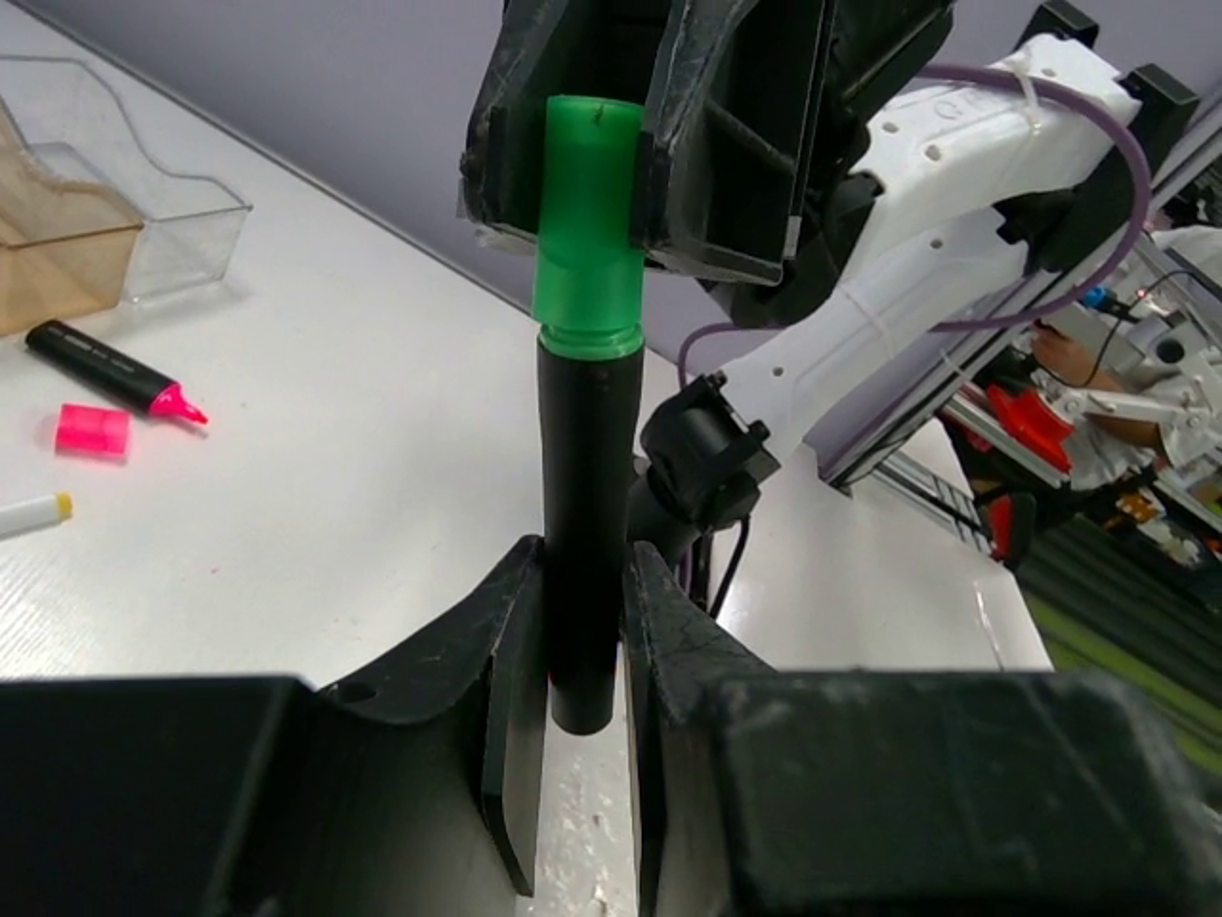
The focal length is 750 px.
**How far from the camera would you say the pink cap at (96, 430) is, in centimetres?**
38.3

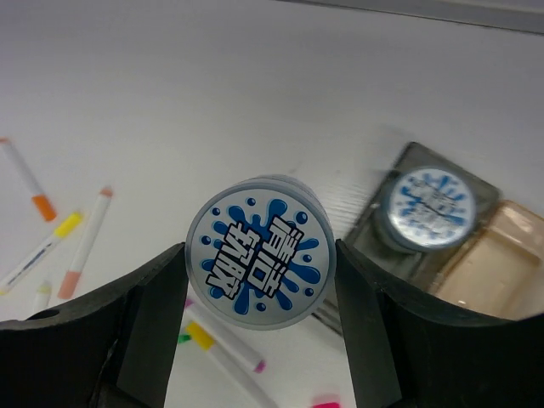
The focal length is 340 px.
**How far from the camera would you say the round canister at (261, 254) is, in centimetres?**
13.9

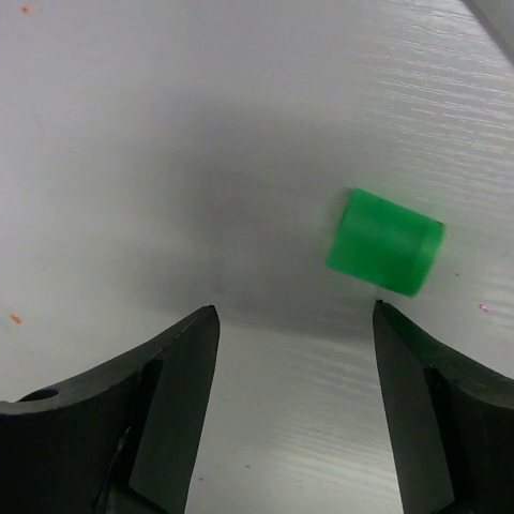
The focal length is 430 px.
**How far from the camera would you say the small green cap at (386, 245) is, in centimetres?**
13.4

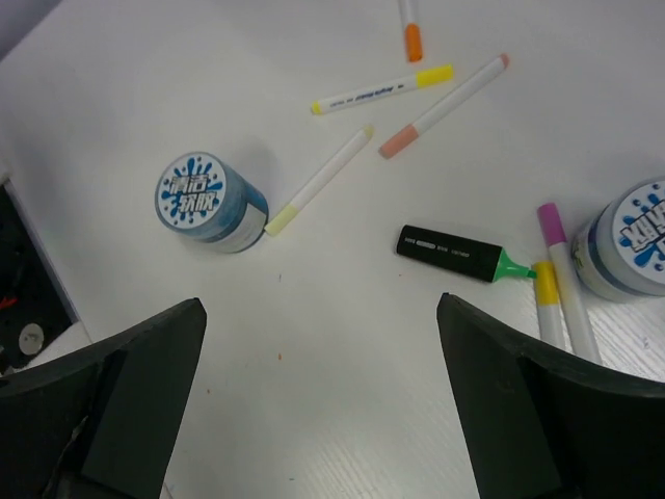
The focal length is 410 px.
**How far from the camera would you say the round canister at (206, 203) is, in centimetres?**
30.2

